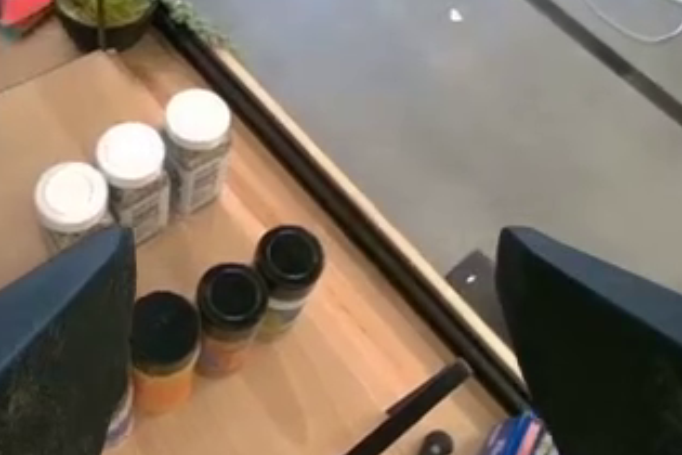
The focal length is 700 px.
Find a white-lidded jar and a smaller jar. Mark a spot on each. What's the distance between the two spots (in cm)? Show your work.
White-lidded jar: pixel (200, 113), depth ≈ 49.2 cm
Smaller jar: pixel (70, 193), depth ≈ 44.5 cm
Difference in the image plane ≈ 9.5 cm
Depth difference = 49.2 − 44.5 = 4.7 cm
Straight-line distance = √(difference in the image plane² + depth difference²) = √(9.5² + 4.7²) = 10.6 cm
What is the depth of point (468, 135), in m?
1.748
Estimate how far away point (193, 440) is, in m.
0.472
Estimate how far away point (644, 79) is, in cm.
194.1
